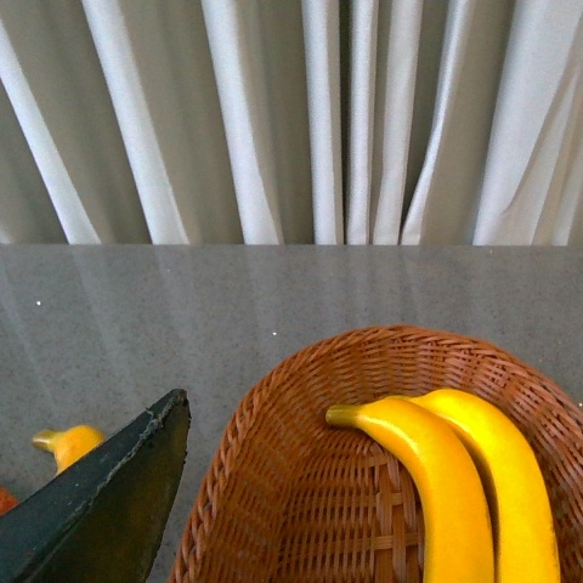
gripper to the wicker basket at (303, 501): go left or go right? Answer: Left, no doubt.
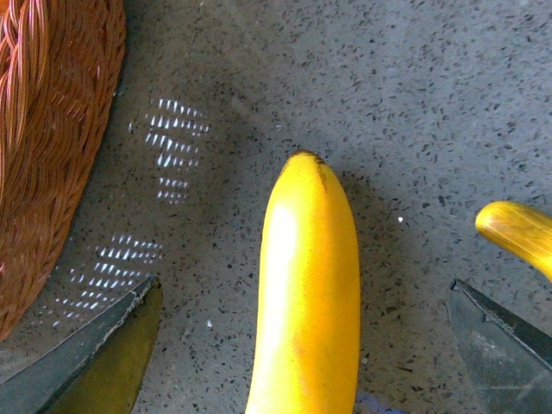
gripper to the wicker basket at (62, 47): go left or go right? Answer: Left, no doubt.
